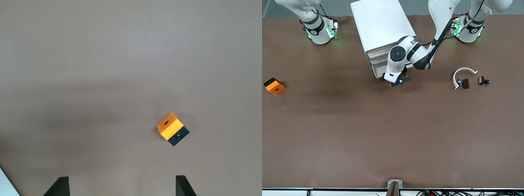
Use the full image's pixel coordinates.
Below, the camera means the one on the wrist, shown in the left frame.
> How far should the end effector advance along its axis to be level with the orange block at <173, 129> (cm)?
Roughly 40.2 centimetres.
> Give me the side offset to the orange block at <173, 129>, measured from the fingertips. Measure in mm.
For the orange block at <173, 129>: 135 millimetres to the right.
